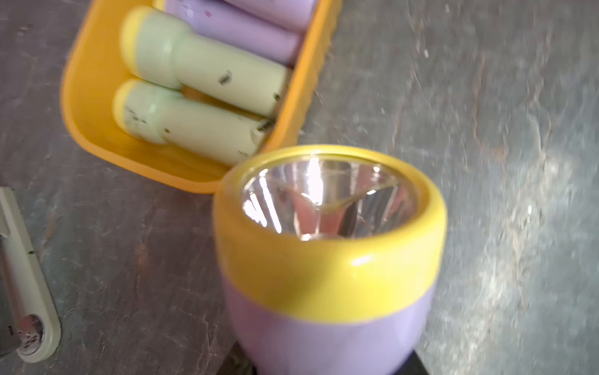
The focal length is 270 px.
How far does the surface at 103,126 lie from the point of view of this shot? 7.9 inches
What depth would a depth sensor at the camera report for the surface at 220,314? 8.6 inches
Is the surface at 22,266 nearer than 20 inches to the camera or not? Write 1 for yes and 0 for no. 1
how far away is the surface at 22,266 from the surface at 220,314 7.3 inches
Farther one, the surface at 518,273 or the surface at 53,23? the surface at 53,23
Estimate the distance from the camera to the surface at 547,326. 6.4 inches
